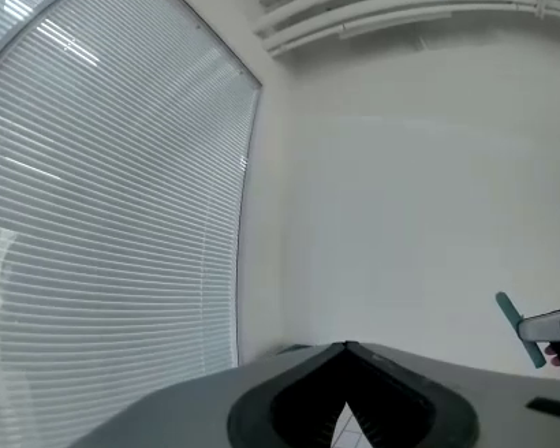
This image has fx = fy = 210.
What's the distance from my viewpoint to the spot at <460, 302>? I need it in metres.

That's 0.585 m.

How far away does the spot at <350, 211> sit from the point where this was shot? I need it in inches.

Looks like 38.8 in.

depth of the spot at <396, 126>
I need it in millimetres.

Maybe 963 mm.

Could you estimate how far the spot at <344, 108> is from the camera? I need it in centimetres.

The camera is 119.3 cm from the spot at <344, 108>.

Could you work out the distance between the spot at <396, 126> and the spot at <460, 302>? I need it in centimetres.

Around 96.1 cm.

